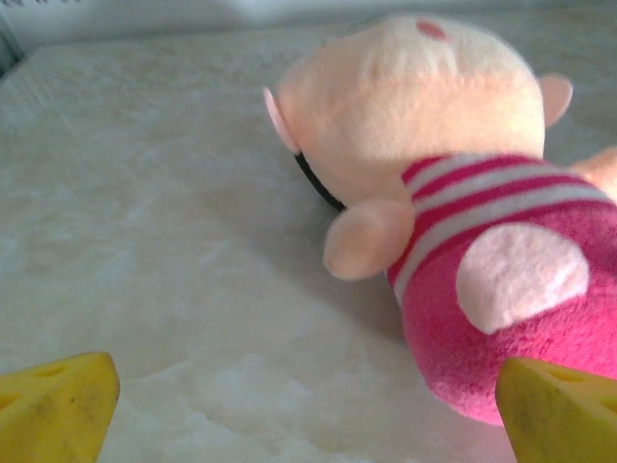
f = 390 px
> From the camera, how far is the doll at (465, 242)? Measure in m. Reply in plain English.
From the viewpoint of this photo, the doll at (465, 242) is 0.112 m away.
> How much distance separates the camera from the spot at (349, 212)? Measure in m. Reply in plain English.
The z-distance from the camera to the spot at (349, 212) is 0.122 m.
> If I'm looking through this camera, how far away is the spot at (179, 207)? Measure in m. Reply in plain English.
The estimated depth of the spot at (179, 207) from the camera is 0.223 m.
